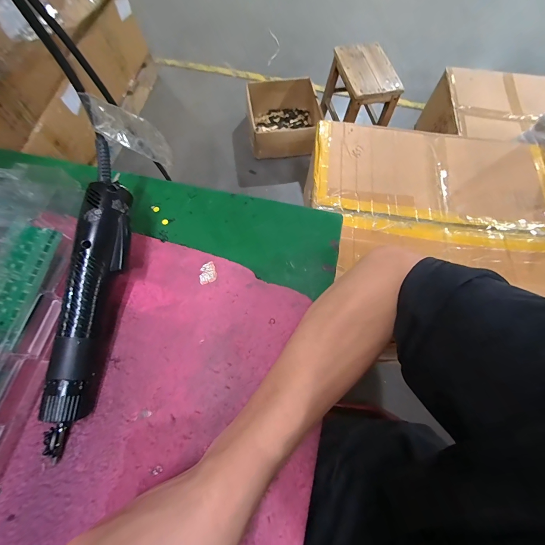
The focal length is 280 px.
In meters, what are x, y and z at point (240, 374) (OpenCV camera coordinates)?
(-0.028, 0.089, 0.248)

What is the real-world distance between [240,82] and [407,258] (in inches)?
66.72

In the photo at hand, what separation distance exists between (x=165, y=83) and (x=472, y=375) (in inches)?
71.53

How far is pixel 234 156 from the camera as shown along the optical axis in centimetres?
130.8

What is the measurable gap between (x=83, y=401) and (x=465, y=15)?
2674 millimetres

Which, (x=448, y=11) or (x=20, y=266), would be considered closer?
(x=20, y=266)

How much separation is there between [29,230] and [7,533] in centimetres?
23.8

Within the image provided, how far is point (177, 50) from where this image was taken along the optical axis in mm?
1555

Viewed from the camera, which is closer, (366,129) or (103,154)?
(103,154)

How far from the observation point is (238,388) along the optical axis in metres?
0.24

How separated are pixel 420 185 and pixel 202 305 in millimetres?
604

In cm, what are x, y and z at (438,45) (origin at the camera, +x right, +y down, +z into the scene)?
(105.1, -143.6, 178.1)

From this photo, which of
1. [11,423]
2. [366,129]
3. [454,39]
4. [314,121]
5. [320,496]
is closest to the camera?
[11,423]

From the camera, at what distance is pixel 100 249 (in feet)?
0.78

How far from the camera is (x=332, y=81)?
122.9 centimetres

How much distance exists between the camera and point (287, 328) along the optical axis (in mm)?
259

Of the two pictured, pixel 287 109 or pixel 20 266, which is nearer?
pixel 20 266

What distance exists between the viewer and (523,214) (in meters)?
0.62

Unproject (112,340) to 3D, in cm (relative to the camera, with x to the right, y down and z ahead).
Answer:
(-14.4, 6.1, 25.4)

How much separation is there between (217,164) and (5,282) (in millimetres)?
1148

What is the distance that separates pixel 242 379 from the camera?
246 mm

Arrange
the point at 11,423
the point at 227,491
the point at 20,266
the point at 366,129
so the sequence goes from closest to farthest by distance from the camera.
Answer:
the point at 227,491 → the point at 11,423 → the point at 20,266 → the point at 366,129

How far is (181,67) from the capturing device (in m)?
1.50
